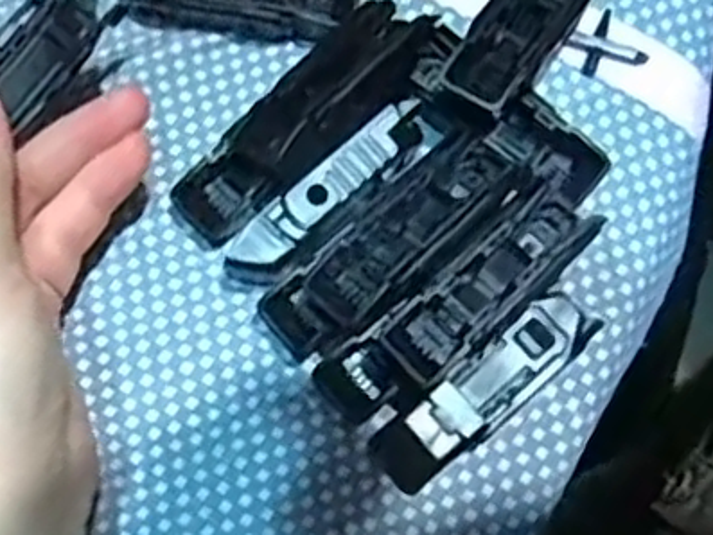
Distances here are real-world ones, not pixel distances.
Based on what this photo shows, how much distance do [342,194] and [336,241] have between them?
0.042 feet

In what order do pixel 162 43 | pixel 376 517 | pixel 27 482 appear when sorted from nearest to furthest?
1. pixel 27 482
2. pixel 376 517
3. pixel 162 43

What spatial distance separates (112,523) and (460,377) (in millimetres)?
99

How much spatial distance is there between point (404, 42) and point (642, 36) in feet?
0.239

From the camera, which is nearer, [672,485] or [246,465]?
[246,465]

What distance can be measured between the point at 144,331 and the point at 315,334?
0.153 ft

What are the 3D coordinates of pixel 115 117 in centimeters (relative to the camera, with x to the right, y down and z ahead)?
(-6.1, -3.8, 25.8)

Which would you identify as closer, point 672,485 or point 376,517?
point 376,517

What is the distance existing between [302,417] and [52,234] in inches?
3.17

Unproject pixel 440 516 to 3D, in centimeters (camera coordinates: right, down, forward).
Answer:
(2.2, 6.5, 26.8)

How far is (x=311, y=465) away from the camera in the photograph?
0.887 ft

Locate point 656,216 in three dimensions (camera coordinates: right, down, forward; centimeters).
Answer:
(8.4, -1.4, 28.7)

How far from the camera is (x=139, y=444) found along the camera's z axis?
0.893 feet

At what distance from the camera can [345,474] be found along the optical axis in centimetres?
27.0

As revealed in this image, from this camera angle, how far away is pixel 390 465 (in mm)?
270

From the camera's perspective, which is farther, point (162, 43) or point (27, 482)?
point (162, 43)

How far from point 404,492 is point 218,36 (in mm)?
140

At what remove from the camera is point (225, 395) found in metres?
0.275

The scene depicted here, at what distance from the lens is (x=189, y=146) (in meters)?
0.291

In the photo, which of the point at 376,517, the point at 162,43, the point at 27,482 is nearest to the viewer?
the point at 27,482

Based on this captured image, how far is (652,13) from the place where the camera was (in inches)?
11.77

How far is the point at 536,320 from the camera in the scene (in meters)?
0.267

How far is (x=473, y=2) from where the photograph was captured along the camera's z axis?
29.9 cm
